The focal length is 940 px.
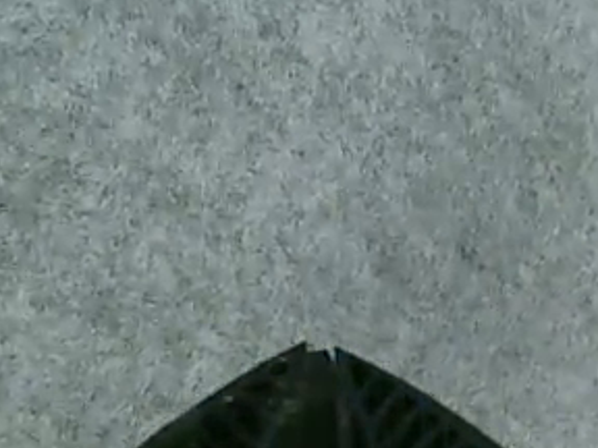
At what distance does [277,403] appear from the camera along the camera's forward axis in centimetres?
12.2

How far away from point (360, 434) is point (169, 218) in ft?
0.458

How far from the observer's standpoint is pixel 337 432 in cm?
12.9

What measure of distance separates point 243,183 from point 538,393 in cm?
13.4

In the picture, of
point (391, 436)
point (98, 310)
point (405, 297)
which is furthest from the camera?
point (405, 297)

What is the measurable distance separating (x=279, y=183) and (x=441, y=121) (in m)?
0.059

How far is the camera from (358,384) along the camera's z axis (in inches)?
5.10

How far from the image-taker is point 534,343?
31.7cm

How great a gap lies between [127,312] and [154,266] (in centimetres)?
1.4

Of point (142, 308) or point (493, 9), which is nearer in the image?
point (142, 308)

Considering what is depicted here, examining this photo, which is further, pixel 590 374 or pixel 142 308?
pixel 590 374

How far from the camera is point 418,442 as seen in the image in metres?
0.115

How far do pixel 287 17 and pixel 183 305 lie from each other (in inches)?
3.31

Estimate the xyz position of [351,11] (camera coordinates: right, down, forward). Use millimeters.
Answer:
(15, -61, 272)

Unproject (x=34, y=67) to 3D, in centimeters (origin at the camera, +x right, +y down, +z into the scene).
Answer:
(-6.3, -3.7, 23.3)

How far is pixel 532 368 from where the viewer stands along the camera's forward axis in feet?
1.040

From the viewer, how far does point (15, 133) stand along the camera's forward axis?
0.762 ft

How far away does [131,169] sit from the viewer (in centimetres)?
24.6

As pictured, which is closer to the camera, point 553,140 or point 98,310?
point 98,310

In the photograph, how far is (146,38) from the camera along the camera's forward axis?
0.246m

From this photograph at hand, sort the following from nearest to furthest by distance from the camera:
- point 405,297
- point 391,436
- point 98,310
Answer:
point 391,436 → point 98,310 → point 405,297

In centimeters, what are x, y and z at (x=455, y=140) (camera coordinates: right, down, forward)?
(4.9, -2.6, 29.3)

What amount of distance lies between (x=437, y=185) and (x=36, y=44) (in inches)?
4.87
